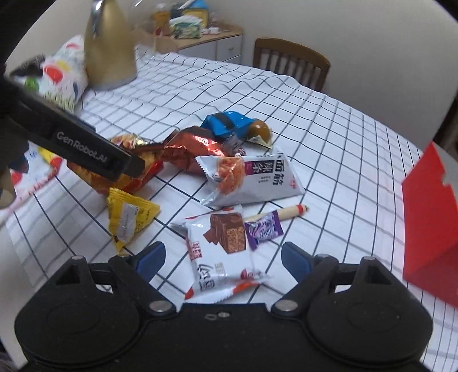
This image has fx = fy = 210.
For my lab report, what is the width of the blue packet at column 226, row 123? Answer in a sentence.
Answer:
Width-wise, the blue packet at column 226, row 123 comes in at 5.9 cm.
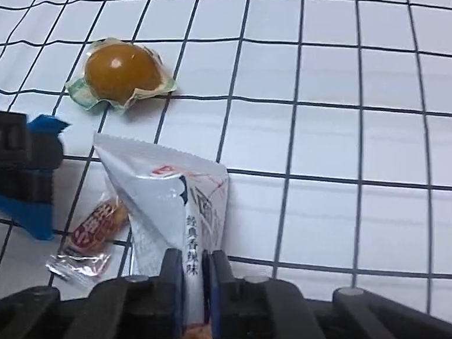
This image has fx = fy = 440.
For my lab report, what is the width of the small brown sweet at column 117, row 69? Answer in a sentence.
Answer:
Width-wise, the small brown sweet at column 117, row 69 comes in at 4.1 cm.
